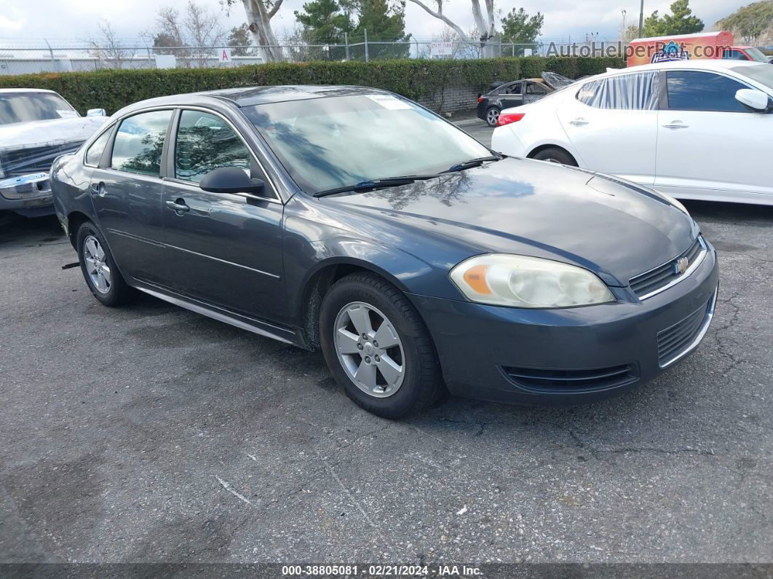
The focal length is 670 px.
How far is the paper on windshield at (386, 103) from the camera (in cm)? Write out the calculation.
Edges: (367, 96), (411, 107)
Physical size ≈ 30.0 cm
Size in pixels = √((411 − 367)² + (107 − 96)²) = 45 px
Depth = focal length × physical size ÷ size in pixels = 670 × 30.0 ÷ 45 = 446.7 cm
